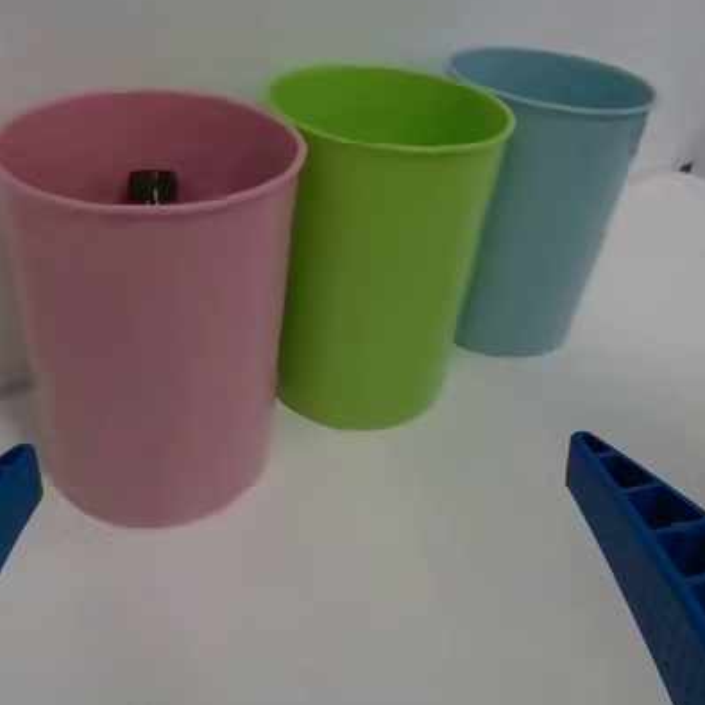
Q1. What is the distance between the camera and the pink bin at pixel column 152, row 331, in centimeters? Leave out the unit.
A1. 34.9

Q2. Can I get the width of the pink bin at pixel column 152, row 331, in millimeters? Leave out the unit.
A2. 142

